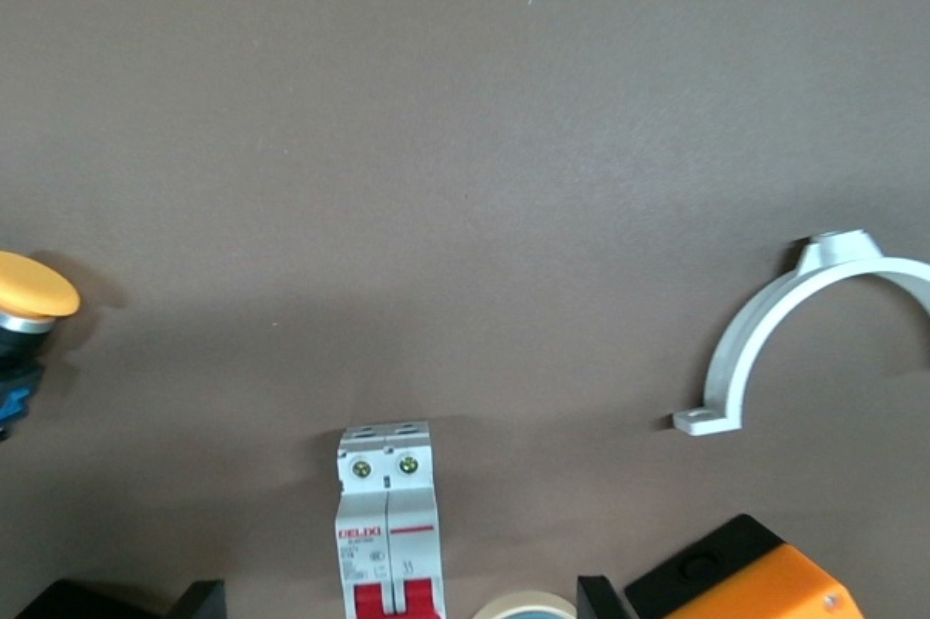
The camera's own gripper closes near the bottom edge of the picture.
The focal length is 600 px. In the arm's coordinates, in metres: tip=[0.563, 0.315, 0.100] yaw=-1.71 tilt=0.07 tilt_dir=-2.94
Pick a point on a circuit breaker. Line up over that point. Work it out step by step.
Circuit breaker: pixel (390, 524)
Where the gripper would land: (405, 523)
Error right in the image ≈ -0.005 m
Error up in the image ≈ -0.001 m
Image right, in the arm's axes = (cos(yaw), sin(yaw)) = (cos(-1.71), sin(-1.71)) = (-0.139, -0.990)
Image up, in the arm's axes = (-sin(yaw), cos(yaw)) = (0.990, -0.139)
Move = error right * image right + error up * image up = -0.005 * (-0.139, -0.990) + (-0.001) * (0.990, -0.139) = (0.000, 0.005) m
New position = tip + move = (0.563, 0.315) + (0.000, 0.005) = (0.563, 0.320) m
Distance to move = sqrt(0.000^2 + 0.005^2) = 0.005 m
Lined up before moving (within 0.02 m)? 0.005 < 0.02, so yes
